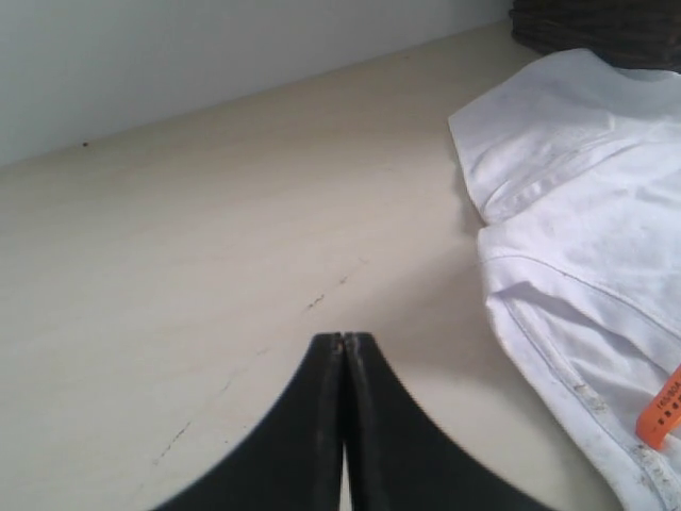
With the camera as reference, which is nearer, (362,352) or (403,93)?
(362,352)

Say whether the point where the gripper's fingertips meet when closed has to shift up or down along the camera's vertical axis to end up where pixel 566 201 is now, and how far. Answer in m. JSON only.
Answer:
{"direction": "up", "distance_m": 0.051}

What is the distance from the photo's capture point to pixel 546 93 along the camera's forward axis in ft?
1.467

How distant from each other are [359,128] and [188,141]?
186 millimetres

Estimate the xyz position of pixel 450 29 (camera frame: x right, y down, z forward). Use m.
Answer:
(0.127, -0.230, 0.599)

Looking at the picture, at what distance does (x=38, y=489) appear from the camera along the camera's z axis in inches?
11.32

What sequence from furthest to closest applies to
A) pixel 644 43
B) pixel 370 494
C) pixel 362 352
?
pixel 644 43 > pixel 362 352 > pixel 370 494

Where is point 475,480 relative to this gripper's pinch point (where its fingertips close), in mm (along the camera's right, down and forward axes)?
(15, -2, -55)

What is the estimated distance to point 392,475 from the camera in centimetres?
6.5

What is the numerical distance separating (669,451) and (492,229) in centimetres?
14.8

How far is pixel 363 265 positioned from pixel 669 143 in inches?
8.99

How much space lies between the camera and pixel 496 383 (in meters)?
0.278

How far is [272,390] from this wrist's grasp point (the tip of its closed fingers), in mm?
202

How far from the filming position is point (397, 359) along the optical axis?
30.5 cm

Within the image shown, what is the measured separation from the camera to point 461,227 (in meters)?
0.378

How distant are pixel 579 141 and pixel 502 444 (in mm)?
231

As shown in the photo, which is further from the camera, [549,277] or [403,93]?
[403,93]

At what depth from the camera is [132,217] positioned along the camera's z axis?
470 millimetres

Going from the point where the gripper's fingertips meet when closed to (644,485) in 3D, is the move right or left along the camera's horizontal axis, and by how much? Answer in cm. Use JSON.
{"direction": "right", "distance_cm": 12.7}

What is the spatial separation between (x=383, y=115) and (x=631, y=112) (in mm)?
219

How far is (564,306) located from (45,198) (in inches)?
18.86

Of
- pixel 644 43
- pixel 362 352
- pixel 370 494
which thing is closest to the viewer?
pixel 370 494

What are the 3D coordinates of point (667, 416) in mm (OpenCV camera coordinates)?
(146, 82, 234)

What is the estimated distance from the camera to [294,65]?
586mm

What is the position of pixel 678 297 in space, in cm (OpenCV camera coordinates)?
(19.1, 3.7, 29.7)

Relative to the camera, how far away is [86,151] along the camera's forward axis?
0.585m

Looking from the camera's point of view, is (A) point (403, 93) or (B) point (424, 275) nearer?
(B) point (424, 275)
